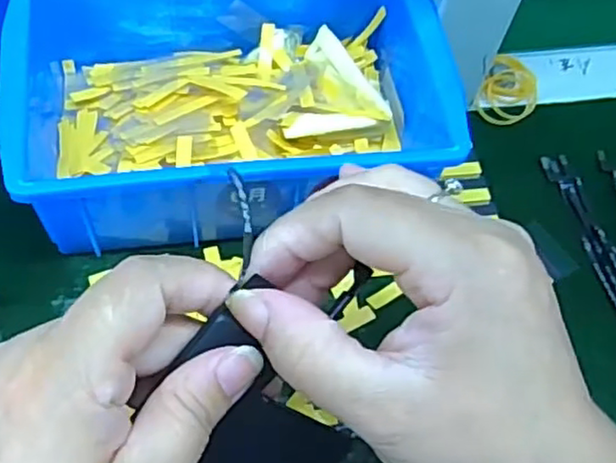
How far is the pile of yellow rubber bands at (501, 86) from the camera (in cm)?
38.0
